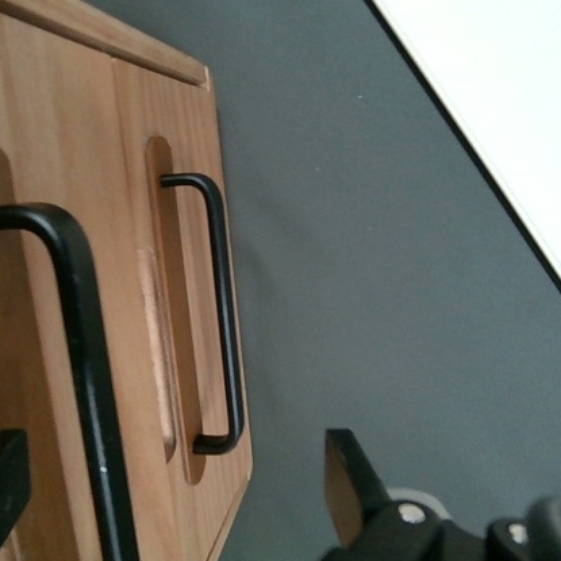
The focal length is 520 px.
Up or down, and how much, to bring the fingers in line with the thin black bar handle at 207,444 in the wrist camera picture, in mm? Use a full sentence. In the wrist camera image, the vertical offset of the thin black bar handle at 207,444 from the gripper's pointing line is 78 millimetres down.
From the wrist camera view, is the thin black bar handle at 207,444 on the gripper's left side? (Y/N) N.
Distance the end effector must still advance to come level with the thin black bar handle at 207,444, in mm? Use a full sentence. For the fingertips to be even with the thin black bar handle at 207,444, the arm must advance 153 millimetres.
